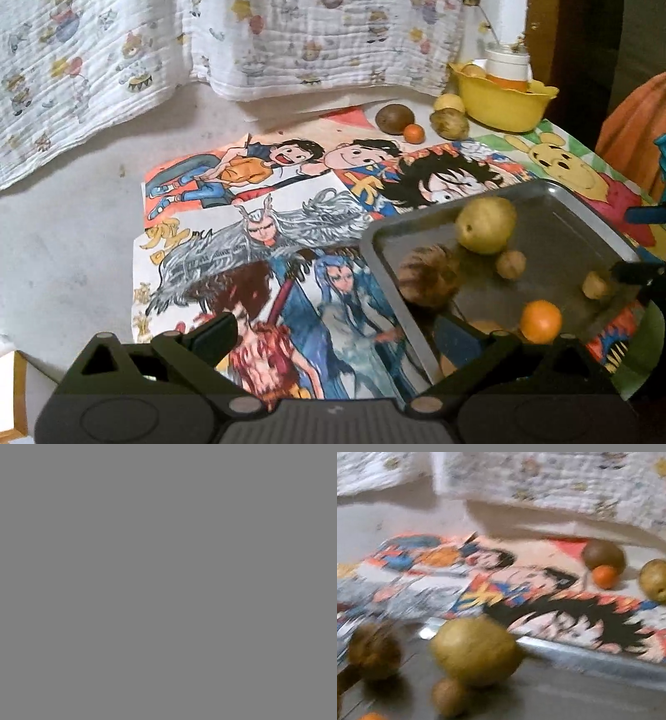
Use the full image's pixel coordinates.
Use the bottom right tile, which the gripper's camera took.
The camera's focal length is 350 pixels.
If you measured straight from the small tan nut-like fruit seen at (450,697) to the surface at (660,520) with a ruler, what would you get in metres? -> 0.395m
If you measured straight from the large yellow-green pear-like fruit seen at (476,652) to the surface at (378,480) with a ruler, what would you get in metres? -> 0.472m
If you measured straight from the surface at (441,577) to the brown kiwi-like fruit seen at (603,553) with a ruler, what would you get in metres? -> 0.223m
